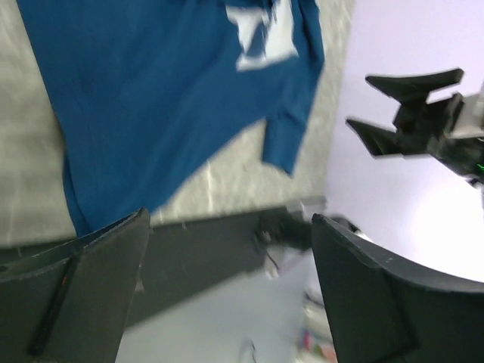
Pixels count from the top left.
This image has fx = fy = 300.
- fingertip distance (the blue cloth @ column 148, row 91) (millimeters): 199
